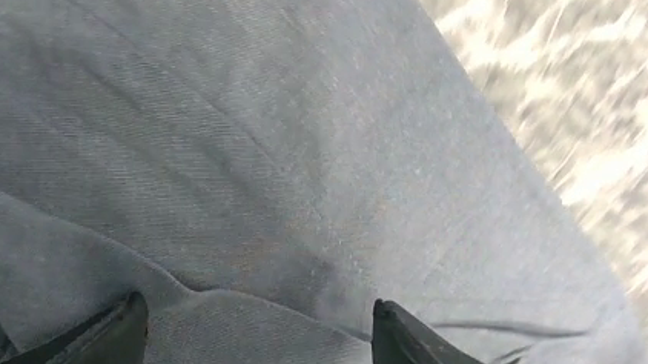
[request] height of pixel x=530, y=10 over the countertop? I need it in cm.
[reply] 0.0
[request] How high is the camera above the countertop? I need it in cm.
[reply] 13.3
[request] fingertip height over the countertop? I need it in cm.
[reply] 1.7
